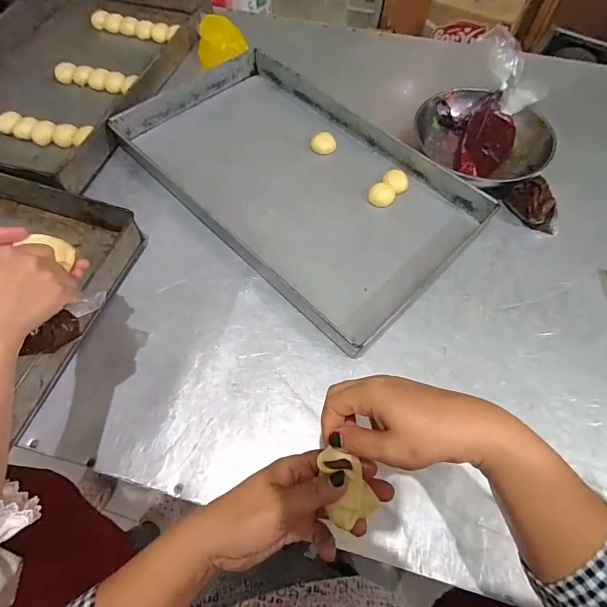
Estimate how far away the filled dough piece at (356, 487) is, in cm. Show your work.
Edges: (328, 446), (364, 519)
Physical span ≈ 6.5 cm
Span in pixels = sqrt((364 - 328)^2 + (519 - 446)^2) = 81 px
Focal length ≈ 380 px
Depth = focal length * physical span / span in pixels = 380 * 6.5 / 81 = 30.5 cm
